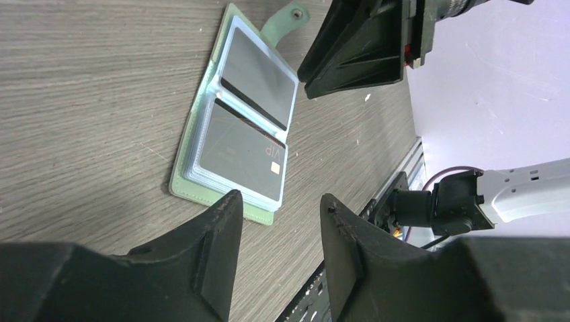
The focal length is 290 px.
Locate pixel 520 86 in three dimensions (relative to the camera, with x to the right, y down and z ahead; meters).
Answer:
(0.489, -0.160, 0.596)

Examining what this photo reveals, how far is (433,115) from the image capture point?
706 mm

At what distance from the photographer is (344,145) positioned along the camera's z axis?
15.48 inches

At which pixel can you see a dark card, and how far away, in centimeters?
[259, 67], 24.6 centimeters

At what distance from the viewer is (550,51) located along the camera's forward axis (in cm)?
55.3

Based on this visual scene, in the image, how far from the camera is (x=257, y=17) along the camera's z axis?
0.864 ft

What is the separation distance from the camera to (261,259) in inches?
9.87

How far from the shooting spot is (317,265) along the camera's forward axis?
321mm

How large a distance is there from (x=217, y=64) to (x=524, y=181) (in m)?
0.41

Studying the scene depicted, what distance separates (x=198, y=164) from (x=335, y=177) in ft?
0.71

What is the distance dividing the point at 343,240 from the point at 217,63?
177 mm

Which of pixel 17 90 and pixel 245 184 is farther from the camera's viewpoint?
pixel 245 184

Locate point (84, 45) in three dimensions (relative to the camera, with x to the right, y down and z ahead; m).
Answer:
(-0.106, -0.062, 0.151)

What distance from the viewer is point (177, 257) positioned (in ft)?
0.21

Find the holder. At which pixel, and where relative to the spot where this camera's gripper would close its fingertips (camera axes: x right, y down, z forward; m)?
[201,144], offset (-0.052, -0.030, 0.041)

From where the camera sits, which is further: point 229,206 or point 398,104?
point 398,104

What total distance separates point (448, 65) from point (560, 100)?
0.22 m

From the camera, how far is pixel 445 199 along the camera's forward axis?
438 mm

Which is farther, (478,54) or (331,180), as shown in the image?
(478,54)
